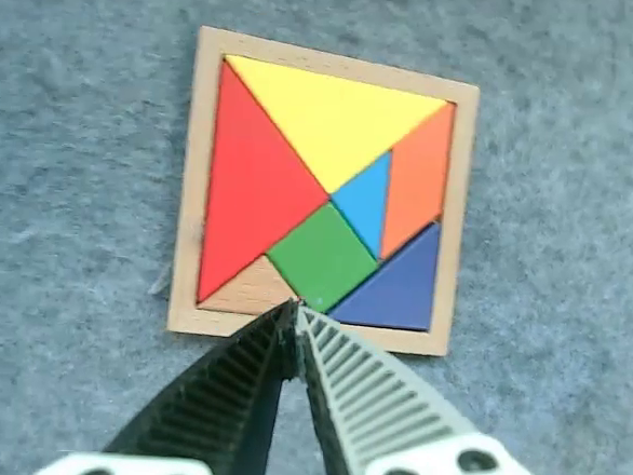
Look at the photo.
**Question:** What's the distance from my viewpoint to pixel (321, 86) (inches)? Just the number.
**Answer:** 8.0

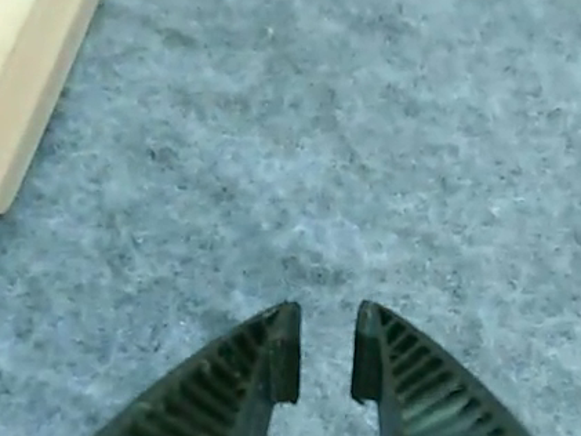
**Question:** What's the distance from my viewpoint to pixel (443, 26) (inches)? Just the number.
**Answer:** 6.4

